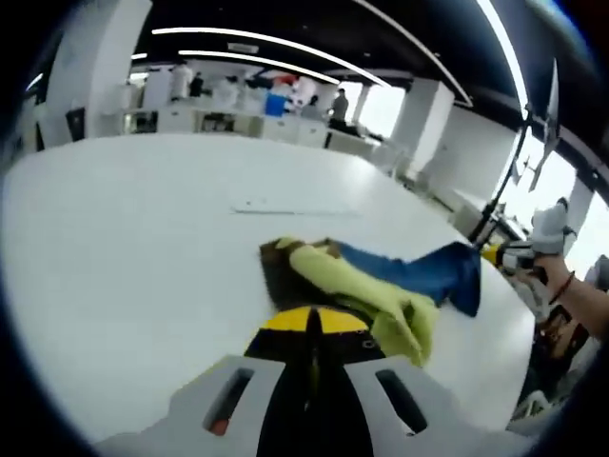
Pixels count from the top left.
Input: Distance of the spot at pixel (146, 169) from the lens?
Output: ~366 millimetres.
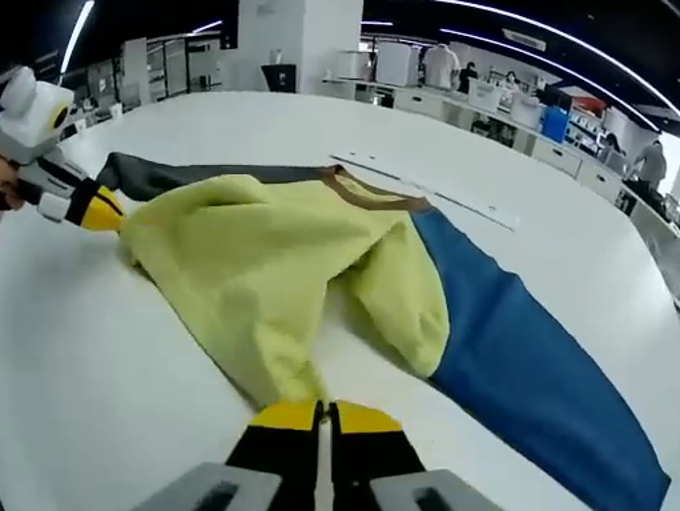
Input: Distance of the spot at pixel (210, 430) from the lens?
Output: ~116 millimetres.
